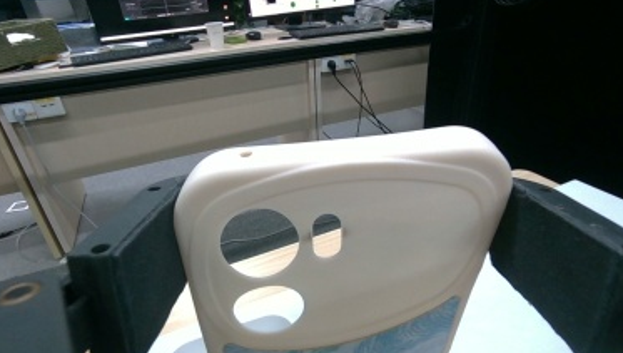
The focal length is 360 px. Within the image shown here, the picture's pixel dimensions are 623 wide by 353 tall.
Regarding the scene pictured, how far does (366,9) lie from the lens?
75.50 inches

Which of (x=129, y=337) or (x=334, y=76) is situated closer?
(x=129, y=337)

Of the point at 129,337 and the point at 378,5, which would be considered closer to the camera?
the point at 129,337

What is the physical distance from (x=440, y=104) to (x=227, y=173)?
1.485m

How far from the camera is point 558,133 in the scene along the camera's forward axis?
1188 mm

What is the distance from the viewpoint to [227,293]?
9.0cm

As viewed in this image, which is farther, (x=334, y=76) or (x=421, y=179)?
(x=334, y=76)

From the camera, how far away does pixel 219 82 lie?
61.23 inches

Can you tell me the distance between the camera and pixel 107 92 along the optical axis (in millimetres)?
1411

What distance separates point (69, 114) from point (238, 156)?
1.620 metres

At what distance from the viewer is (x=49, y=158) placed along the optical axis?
1441 mm

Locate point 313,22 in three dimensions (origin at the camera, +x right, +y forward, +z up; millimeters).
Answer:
(9, 1926, 826)

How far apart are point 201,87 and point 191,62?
1.855 ft

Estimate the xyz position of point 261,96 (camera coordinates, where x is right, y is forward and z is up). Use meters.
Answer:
(-0.229, 1.650, 0.367)

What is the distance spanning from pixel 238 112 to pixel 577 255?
5.421 ft

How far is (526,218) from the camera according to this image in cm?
8.4

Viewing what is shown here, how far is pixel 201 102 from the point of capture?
5.141ft
